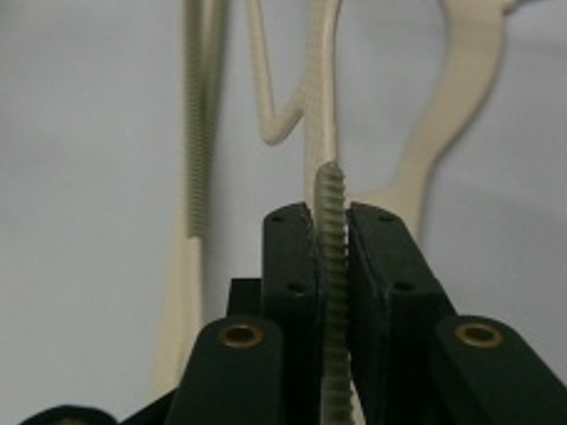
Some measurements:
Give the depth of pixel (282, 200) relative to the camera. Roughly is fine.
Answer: 191 millimetres
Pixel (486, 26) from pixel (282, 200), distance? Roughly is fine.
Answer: 97 millimetres
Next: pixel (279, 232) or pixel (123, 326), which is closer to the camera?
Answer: pixel (279, 232)
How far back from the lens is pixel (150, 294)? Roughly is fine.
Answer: 192 millimetres
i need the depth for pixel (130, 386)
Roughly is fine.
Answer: 176 millimetres
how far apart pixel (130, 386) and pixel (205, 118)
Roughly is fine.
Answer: 107 millimetres
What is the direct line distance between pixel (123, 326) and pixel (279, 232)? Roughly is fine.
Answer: 114 millimetres
